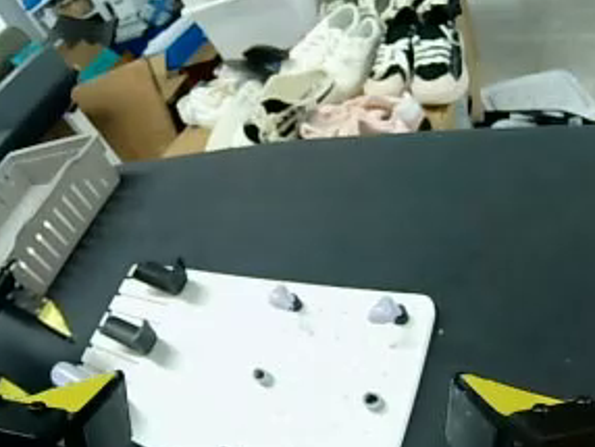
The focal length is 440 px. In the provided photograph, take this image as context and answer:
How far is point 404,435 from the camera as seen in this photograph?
234 mm

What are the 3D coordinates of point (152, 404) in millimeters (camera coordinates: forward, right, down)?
(309, -112, 142)

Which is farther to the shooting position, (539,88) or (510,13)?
(510,13)

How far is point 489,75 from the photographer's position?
1637mm

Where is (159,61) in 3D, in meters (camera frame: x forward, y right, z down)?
(1.991, -0.682, -0.803)

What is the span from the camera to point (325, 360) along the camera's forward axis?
0.280m

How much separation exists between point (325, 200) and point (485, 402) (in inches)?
12.50

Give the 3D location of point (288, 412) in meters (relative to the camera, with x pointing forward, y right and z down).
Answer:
(0.266, -0.006, 0.123)

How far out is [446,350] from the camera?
0.259 meters

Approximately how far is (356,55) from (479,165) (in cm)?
66.4

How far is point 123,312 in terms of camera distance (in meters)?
0.388

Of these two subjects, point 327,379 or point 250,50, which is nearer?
point 327,379

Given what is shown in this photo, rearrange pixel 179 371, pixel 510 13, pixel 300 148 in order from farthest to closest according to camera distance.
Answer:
pixel 510 13 → pixel 300 148 → pixel 179 371

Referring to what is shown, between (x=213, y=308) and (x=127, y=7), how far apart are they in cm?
372.0

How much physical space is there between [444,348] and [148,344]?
229mm

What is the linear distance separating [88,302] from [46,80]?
1.226 m

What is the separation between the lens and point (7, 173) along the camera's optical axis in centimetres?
70.1

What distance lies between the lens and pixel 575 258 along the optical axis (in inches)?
10.14

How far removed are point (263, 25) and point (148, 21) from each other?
8.119ft

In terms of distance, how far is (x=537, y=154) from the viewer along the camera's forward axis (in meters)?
0.326

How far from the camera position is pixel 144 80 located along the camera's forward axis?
1.518 meters

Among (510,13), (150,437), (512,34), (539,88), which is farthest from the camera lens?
(510,13)
